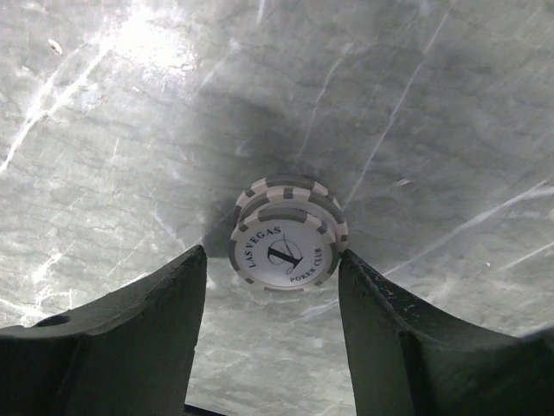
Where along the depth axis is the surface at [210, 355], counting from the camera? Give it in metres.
about 0.202 metres
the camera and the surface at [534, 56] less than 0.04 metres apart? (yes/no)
no
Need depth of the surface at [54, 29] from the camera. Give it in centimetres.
about 10.7 centimetres
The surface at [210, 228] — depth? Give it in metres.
about 0.147 metres
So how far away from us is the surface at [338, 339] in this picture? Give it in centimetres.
about 18.5 centimetres
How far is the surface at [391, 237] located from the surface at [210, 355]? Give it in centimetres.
about 12.1 centimetres
